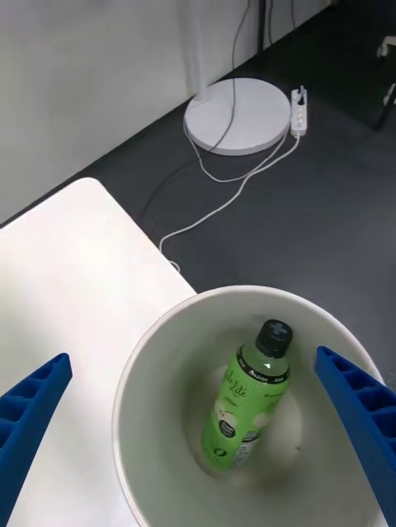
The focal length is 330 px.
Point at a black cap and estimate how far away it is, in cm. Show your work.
Position in the image: (274, 339)
Opposite edges: (266, 355), (282, 322)
Span in the image = √((282 - 266)² + (355 - 322)²) = 37 px
Actual span ≈ 3.5 cm
Distance from the camera = focal length × actual span / span in the image = 330 × 3.5 / 37 = 31.2 cm
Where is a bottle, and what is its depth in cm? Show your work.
Position in the image: (255, 381)
Opposite edges: (223, 381), (274, 410)
Span in the image = √((274 - 223)² + (410 - 381)²) = 59 px
Actual span ≈ 5.8 cm
Distance from the camera = focal length × actual span / span in the image = 330 × 5.8 / 59 = 32.4 cm
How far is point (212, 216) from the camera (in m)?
1.492
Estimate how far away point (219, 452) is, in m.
0.367
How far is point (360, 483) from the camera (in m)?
0.236
